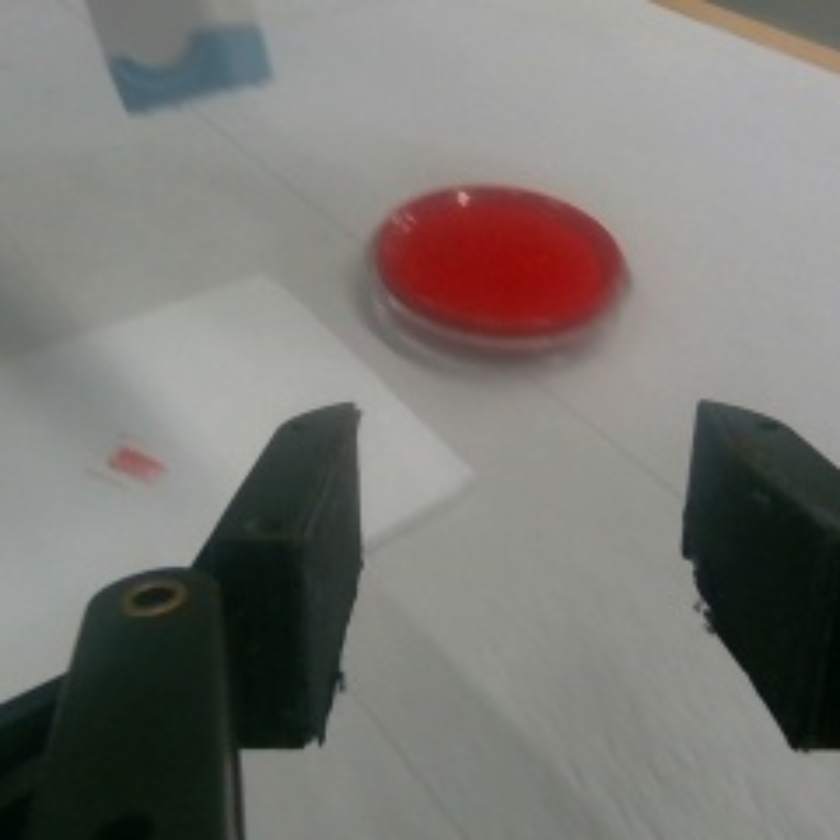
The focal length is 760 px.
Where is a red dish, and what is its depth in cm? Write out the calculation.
Location: (498, 264)
Edges: (376, 269), (624, 269)
Size in the image = 624 - 376 = 248 px
True size ≈ 7.4 cm
Depth = focal length · true size / size in the image = 760 · 7.4 / 248 = 22.7 cm
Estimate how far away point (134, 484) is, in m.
0.18
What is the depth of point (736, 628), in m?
0.09
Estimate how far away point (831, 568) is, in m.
0.07
